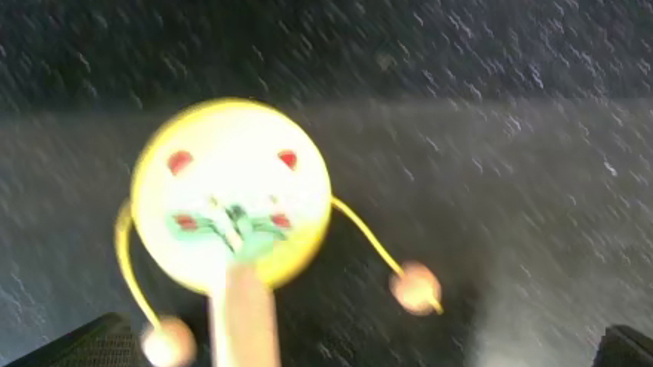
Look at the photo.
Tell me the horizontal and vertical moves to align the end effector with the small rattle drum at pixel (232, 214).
I'd say 3.3 cm to the left and 1.1 cm up.
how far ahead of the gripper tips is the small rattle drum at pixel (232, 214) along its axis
2.6 cm or so.
